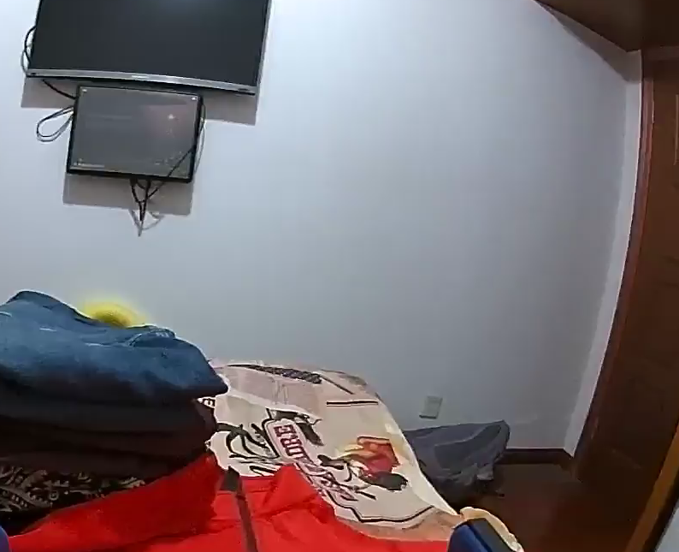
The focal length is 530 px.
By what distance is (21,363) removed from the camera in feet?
1.224

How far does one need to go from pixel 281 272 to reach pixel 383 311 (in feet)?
1.329

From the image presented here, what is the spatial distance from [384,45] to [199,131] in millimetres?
743

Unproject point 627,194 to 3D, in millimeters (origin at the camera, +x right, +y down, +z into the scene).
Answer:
(1382, -439, 2227)

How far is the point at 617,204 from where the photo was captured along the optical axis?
225.3cm

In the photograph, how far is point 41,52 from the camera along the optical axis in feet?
4.347

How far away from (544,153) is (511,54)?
424 mm

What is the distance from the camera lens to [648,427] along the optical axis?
1.879 meters

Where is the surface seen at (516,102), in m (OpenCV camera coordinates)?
(0.735, -0.718, 1.983)

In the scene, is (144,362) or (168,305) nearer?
(144,362)

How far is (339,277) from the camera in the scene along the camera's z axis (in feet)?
5.963

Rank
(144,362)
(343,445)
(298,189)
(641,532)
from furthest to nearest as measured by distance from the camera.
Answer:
(298,189), (641,532), (343,445), (144,362)

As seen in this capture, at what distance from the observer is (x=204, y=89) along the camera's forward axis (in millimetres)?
1532

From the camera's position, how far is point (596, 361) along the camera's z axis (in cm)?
228.1

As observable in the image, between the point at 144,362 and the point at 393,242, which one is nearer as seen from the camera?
the point at 144,362

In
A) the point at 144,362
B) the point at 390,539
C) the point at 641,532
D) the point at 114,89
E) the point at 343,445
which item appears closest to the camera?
the point at 144,362

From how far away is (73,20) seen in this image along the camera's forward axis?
1.345 meters

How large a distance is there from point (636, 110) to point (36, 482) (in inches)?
105.71

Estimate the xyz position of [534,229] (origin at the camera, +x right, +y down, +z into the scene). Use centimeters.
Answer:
(81.5, -21.5, 208.4)

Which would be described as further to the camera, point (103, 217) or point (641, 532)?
point (103, 217)

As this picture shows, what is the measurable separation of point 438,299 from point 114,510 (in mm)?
1648

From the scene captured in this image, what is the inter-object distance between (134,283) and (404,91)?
45.29 inches

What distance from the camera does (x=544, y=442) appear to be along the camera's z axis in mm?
2304
